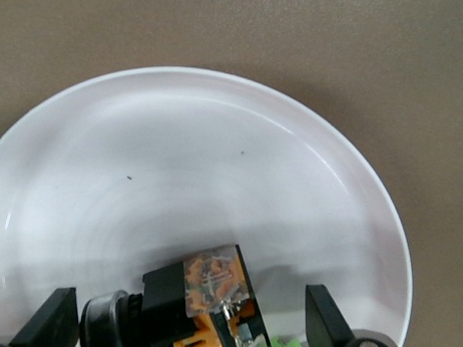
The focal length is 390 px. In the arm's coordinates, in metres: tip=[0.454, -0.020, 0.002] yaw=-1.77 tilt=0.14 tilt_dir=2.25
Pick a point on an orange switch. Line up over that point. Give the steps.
Orange switch: at (184, 311)
Spot straight below the gripper: (191, 293)
Gap right in the picture ~ 0.001 m
Gap up in the picture ~ 0.008 m (as if seen from straight overhead; perspective puts the point's pixel below the landing spot)
Picture right, in the arm's axes = (cos(yaw), sin(yaw)) = (cos(-1.77), sin(-1.77)) = (-0.198, -0.980)
Picture up, in the arm's axes = (-sin(yaw), cos(yaw)) = (0.980, -0.198)
Move = gap right * picture right + gap up * picture up = 0.001 * (-0.198, -0.980) + 0.008 * (0.980, -0.198) = (0.008, -0.003) m
New position = tip + move = (0.454, -0.020) + (0.008, -0.003) = (0.462, -0.023) m
Distance to move = sqrt(0.008**2 + (-0.003)**2) = 0.009 m
Lined up to begin with (within 0.02 m)? 0.009 < 0.02, so yes
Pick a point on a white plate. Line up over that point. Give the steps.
White plate: at (194, 160)
Spot straight below the gripper: (191, 293)
Gap right in the picture ~ 0.002 m
Gap up in the picture ~ 0.056 m
Picture right, in the arm's axes = (cos(yaw), sin(yaw)) = (cos(-1.77), sin(-1.77)) = (-0.198, -0.980)
Picture up, in the arm's axes = (-sin(yaw), cos(yaw)) = (0.980, -0.198)
Move = gap right * picture right + gap up * picture up = 0.002 * (-0.198, -0.980) + 0.056 * (0.980, -0.198) = (0.054, -0.013) m
New position = tip + move = (0.454, -0.020) + (0.054, -0.013) = (0.508, -0.033) m
Distance to move = sqrt(0.054**2 + (-0.013)**2) = 0.056 m
Lined up to begin with (within 0.02 m)? 0.056 >= 0.02, so no
